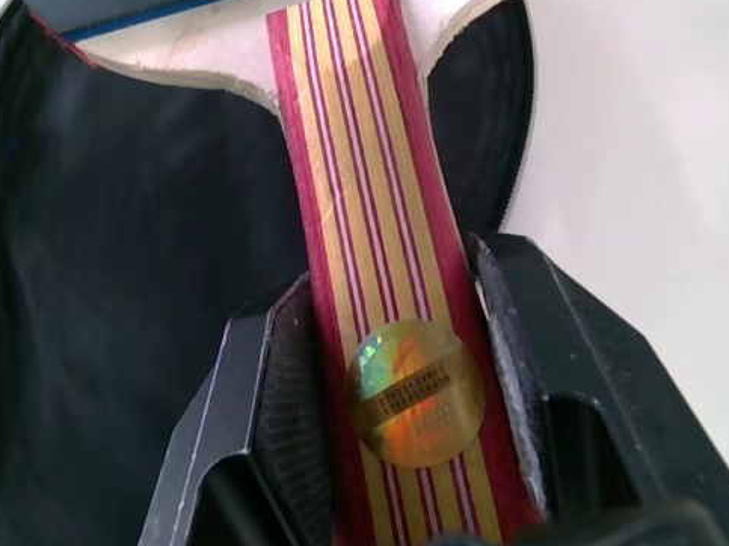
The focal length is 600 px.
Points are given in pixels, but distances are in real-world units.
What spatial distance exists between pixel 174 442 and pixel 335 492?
2.5cm

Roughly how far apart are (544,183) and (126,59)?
117 mm

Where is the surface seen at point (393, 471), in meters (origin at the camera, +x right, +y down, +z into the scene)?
(0.004, 0.025, 0.077)

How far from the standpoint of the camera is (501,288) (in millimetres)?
76

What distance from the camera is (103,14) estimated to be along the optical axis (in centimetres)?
10.2

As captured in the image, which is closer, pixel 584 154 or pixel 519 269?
pixel 519 269

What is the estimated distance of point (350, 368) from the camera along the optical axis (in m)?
0.082

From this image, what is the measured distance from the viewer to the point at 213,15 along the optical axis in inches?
4.12

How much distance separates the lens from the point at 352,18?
0.097 meters

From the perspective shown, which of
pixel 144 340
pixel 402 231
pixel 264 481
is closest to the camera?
pixel 264 481

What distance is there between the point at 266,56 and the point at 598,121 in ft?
0.374

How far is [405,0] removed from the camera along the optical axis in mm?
103

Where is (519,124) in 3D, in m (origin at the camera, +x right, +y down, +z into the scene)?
(0.044, -0.043, 0.170)

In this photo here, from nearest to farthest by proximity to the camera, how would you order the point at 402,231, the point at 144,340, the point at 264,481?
the point at 264,481 → the point at 402,231 → the point at 144,340

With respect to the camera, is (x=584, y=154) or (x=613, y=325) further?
(x=584, y=154)

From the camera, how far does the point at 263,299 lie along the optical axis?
91mm

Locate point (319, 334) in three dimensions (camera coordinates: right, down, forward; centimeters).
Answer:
(-0.7, 0.9, 8.8)

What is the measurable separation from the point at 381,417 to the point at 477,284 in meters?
0.025

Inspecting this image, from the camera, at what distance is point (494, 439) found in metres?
0.079

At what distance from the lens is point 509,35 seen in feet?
0.576

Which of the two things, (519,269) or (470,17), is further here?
(470,17)

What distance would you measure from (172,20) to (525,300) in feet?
0.264

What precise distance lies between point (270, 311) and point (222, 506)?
0.027m
